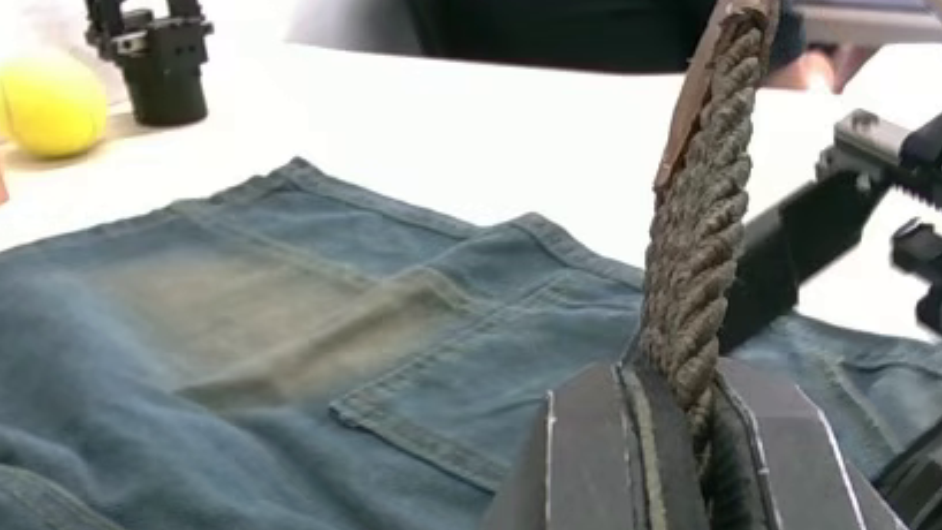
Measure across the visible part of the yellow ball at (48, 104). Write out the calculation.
Actual span ≈ 6.4 cm
Endpoints: (48, 54), (48, 157)
Apparent span = 157 − 54 = 103 px
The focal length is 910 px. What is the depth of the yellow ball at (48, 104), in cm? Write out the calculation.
Depth = focal length × actual span ÷ apparent span = 910 × 6.4 ÷ 103 = 56.5 cm
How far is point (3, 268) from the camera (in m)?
0.412
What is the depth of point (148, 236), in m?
0.457
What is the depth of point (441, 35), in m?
0.947
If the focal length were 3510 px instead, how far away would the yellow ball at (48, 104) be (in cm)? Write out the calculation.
Depth = focal length × actual span ÷ apparent span = 3510 × 6.4 ÷ 103 = 218.1 cm
